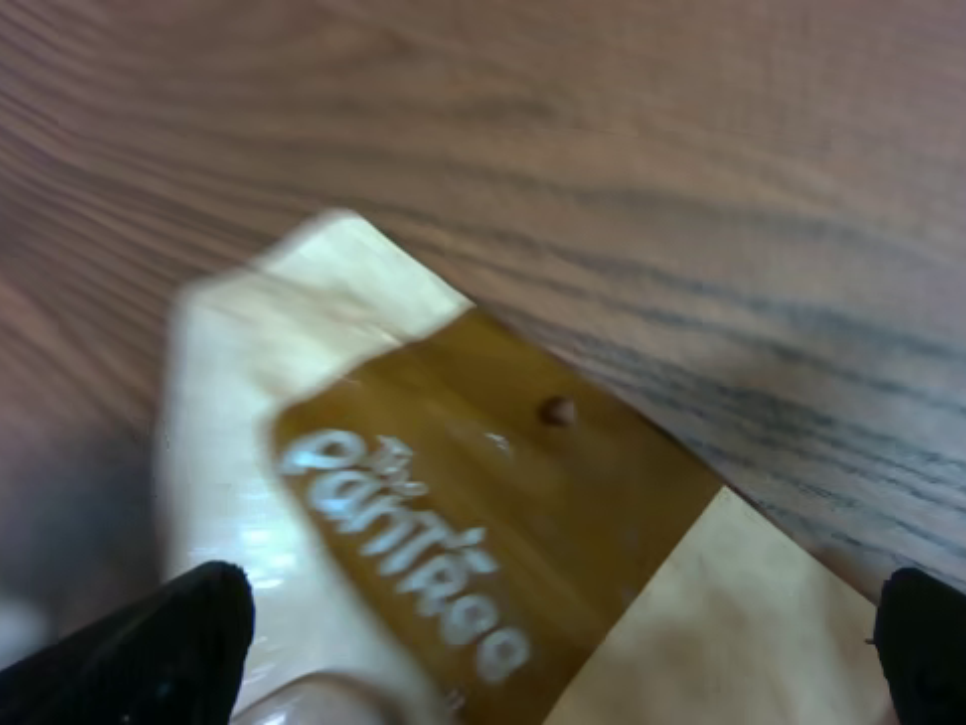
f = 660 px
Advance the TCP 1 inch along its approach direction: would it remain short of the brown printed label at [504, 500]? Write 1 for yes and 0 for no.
1

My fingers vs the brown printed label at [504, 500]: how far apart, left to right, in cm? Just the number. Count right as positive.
-1.4

